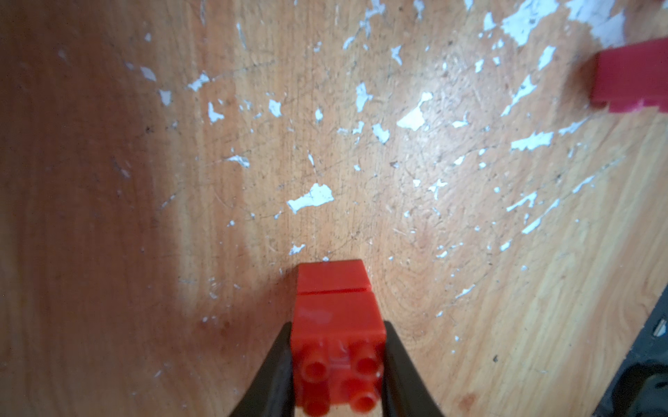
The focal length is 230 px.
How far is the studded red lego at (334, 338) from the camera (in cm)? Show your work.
Physical span ≈ 3.0 cm
Edges: (290, 342), (385, 334)
Apparent span = √((385 - 290)² + (342 - 334)²) = 95 px
Depth = focal length × physical span / apparent span = 230 × 3.0 / 95 = 7.3 cm
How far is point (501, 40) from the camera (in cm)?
9.3
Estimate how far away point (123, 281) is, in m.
0.10
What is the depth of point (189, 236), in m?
0.10
